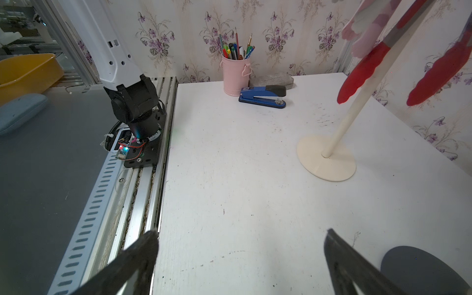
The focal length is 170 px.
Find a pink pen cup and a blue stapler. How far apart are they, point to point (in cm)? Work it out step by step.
Pink pen cup: at (236, 69), depth ≈ 51.6 cm
Blue stapler: at (256, 95), depth ≈ 54.1 cm
Gap across the image ≈ 9.5 cm
Depth gap = 54.1 - 51.6 = 2.5 cm
Total distance = √(gap across the image² + depth gap²) = √(9.5² + 2.5²) = 9.8 cm
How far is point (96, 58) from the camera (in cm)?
28.2
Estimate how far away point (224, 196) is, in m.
0.340
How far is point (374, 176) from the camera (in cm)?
38.4
